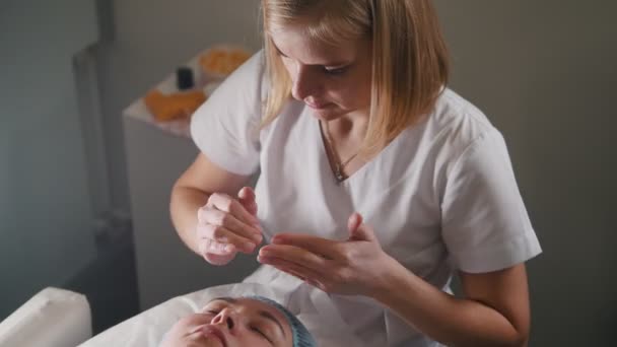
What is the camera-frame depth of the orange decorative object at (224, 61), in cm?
177.1
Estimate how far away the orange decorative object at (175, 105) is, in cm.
167.7
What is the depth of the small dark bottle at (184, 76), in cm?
172.6
